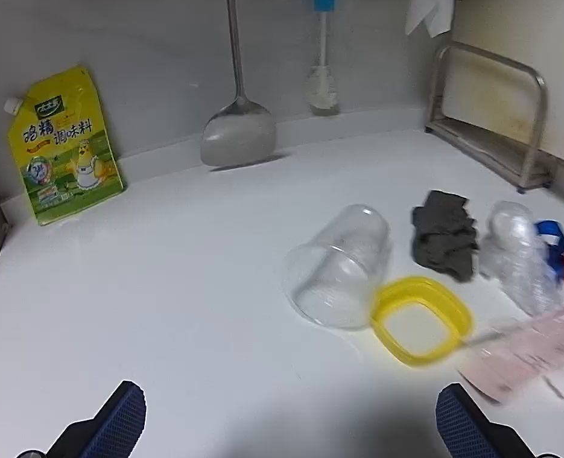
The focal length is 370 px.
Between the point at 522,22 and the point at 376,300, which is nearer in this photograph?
the point at 376,300

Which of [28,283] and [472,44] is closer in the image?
[28,283]

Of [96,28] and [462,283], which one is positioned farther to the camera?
[96,28]

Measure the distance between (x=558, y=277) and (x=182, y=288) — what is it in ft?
1.125

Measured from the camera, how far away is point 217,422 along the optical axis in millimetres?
203

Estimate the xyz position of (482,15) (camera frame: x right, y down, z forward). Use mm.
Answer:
(283, -324, 416)

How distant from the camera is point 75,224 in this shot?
402 millimetres

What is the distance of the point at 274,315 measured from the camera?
27.5 centimetres

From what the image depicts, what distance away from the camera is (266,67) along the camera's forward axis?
45.8cm

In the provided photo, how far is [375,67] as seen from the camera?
0.512 meters

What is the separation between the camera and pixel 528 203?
404mm

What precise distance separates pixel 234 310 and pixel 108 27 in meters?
0.362

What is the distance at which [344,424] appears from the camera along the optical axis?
19.9cm

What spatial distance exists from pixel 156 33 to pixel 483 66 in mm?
435

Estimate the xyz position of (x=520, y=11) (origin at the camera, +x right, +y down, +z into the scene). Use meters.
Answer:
(0.308, -0.307, 0.355)

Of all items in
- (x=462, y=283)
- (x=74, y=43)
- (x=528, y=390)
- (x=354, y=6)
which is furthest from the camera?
(x=354, y=6)

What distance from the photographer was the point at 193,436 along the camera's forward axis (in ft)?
0.640

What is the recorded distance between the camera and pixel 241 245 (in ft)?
1.136

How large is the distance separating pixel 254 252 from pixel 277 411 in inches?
6.28

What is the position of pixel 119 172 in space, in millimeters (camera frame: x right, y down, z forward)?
(-208, -78, 444)

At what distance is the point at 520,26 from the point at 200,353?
1.752ft

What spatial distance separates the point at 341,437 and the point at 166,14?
46.1cm

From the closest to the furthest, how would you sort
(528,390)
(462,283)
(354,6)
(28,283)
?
1. (528,390)
2. (462,283)
3. (28,283)
4. (354,6)
